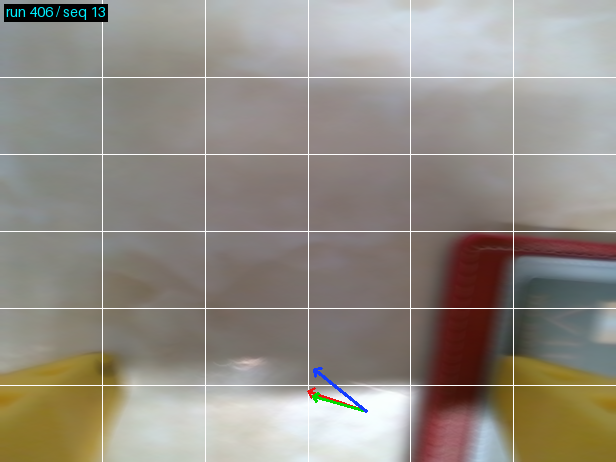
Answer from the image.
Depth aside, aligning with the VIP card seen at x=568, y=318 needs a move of 6.6 centimetres to the right and 1.2 centimetres up.
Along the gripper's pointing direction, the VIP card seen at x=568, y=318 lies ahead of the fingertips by 0.6 centimetres.
